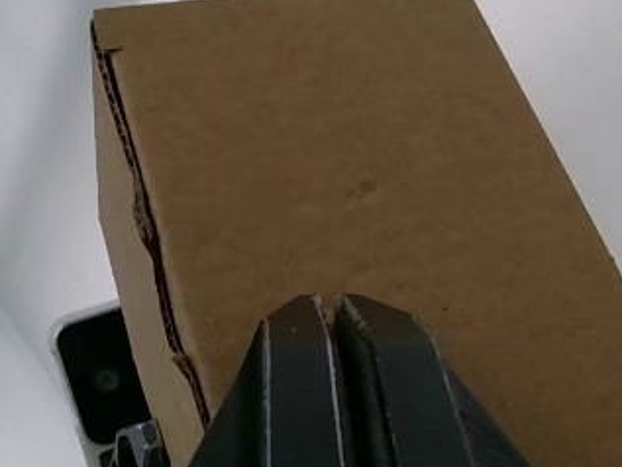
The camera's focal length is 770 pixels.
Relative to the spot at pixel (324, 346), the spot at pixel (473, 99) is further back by 5 cm.
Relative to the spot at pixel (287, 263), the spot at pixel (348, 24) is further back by 2 cm.
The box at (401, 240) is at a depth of 12 cm.
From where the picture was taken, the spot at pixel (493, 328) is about 11 cm away.
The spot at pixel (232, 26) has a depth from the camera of 13 cm.
